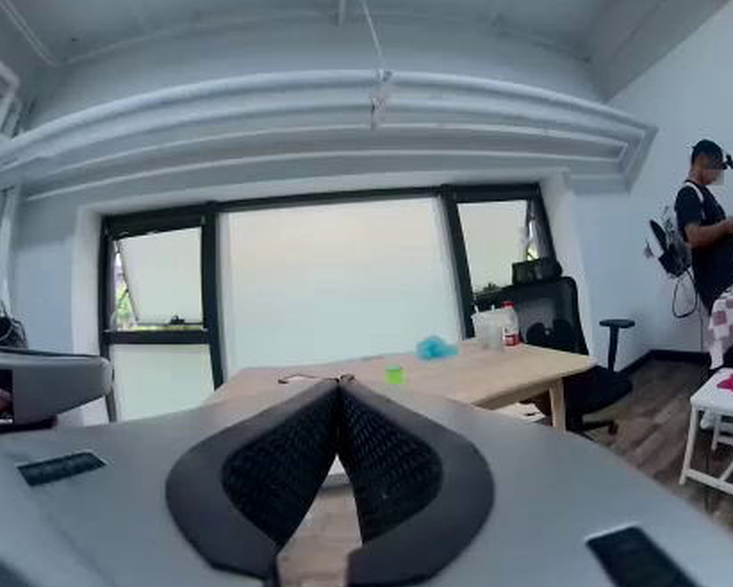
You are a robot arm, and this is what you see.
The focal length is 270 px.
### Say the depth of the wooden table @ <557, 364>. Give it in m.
0.870 m

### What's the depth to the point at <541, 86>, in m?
1.647 m

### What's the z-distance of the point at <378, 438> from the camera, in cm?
9.0 cm

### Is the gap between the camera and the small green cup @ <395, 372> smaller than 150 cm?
Yes

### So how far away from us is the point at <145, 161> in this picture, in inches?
47.2 in

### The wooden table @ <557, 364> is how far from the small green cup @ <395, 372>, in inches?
22.7 in

